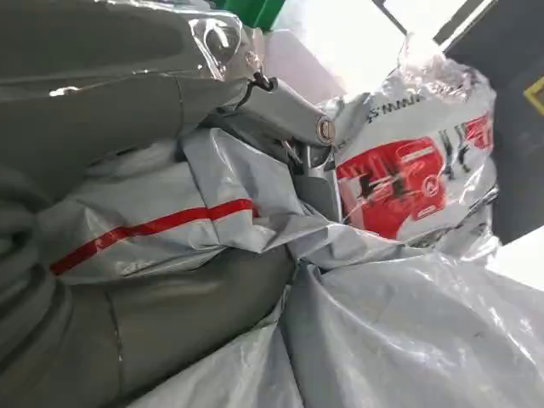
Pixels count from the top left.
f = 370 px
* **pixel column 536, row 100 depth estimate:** 19.8 centimeters
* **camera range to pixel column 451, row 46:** 22.2 centimeters
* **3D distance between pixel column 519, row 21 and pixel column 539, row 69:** 2.9 centimeters
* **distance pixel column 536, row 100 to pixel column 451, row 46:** 6.2 centimeters
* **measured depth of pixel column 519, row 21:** 19.4 centimeters
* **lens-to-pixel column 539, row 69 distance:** 19.4 centimeters
